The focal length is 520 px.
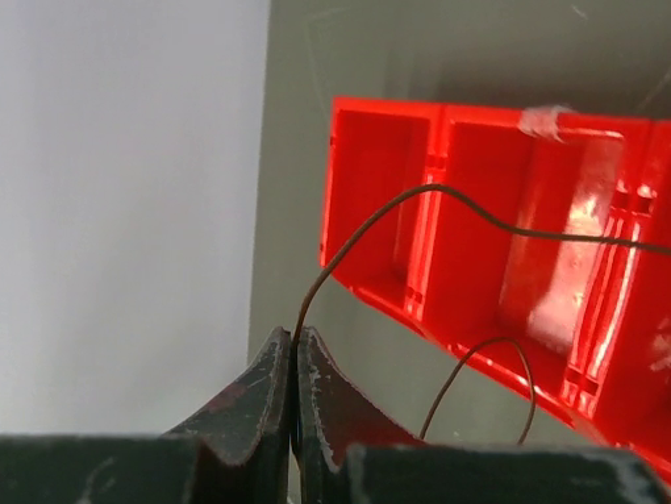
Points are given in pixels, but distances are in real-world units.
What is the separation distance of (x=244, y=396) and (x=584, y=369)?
0.213 m

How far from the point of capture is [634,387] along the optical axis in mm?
262

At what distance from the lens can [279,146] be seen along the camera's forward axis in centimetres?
64.9

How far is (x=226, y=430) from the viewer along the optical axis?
74 millimetres

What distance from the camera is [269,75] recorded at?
0.657 metres

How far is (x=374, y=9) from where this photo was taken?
0.479 metres

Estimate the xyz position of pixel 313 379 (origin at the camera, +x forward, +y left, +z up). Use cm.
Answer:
(10.0, 0.4, -2.5)

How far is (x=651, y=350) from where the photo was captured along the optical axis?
0.258 meters

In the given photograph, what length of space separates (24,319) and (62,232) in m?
0.129

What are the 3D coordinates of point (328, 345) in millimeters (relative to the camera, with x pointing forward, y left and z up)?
(592, 9, -107)

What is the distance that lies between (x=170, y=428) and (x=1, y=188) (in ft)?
1.529

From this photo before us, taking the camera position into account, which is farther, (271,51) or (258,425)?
(271,51)

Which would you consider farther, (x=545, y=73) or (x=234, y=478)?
(x=545, y=73)

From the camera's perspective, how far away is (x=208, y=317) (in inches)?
32.27

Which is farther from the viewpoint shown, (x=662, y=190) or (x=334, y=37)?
(x=334, y=37)

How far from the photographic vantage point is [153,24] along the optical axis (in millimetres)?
638

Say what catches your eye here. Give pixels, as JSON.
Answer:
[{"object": "dark wire", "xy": [415, 190]}]

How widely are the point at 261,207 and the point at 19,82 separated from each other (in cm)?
32.2
